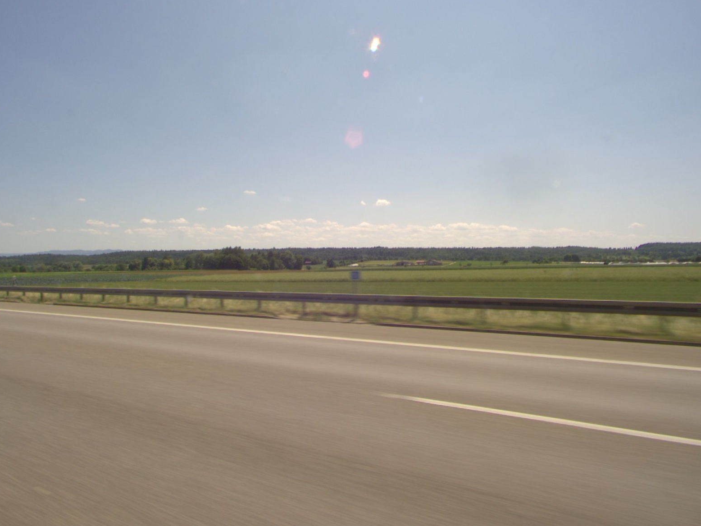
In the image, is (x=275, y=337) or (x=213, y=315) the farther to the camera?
(x=213, y=315)

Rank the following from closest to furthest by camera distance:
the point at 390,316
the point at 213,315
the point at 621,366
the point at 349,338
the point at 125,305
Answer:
the point at 621,366
the point at 349,338
the point at 390,316
the point at 213,315
the point at 125,305

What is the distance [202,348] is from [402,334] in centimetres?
489

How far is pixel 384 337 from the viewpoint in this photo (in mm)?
10678

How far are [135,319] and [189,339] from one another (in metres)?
5.34

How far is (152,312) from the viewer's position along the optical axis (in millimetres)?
17405

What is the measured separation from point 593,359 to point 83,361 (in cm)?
897

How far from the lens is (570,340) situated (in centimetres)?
1031

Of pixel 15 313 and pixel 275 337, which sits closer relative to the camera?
pixel 275 337

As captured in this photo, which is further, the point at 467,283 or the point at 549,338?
the point at 467,283

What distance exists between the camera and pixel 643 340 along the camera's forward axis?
32.4ft

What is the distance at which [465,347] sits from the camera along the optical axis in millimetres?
9358

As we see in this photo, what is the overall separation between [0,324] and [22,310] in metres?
5.41

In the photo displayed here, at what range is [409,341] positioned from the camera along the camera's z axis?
32.7ft

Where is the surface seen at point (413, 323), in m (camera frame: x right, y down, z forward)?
(1.76, 1.64, 12.47)

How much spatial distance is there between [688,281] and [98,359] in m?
65.4

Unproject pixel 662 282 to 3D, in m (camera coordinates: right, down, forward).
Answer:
(36.74, 2.25, 54.35)

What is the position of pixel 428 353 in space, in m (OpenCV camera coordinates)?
(1.50, 1.69, 8.69)

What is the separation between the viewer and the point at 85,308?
1897cm

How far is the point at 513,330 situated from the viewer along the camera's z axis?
11241mm

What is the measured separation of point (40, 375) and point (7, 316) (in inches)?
452

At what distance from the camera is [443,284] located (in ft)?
195

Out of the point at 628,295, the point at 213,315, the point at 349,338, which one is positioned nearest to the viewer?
the point at 349,338
